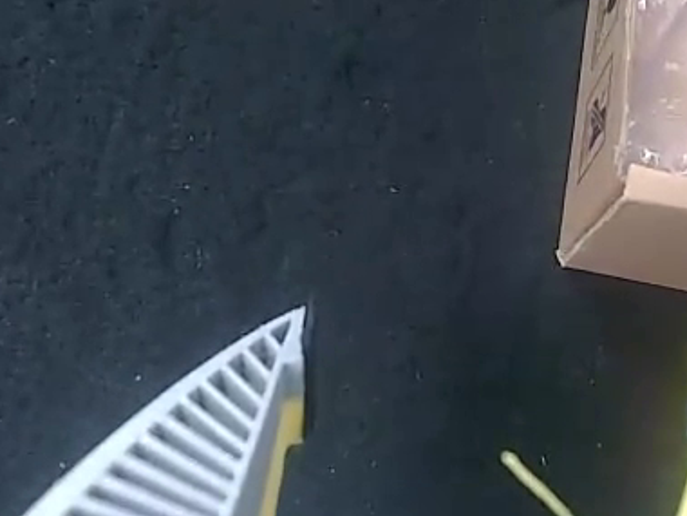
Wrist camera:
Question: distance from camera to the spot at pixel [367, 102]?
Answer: 213 millimeters from the camera.

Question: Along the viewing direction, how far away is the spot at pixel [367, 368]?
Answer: 193 millimeters from the camera.

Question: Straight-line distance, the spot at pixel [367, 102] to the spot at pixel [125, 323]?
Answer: Somewhere around 81 millimeters.

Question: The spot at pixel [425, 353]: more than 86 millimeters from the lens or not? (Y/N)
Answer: Y

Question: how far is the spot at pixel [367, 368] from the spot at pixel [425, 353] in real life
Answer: Approximately 14 millimeters.

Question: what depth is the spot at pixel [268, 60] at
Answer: 216 millimeters from the camera.

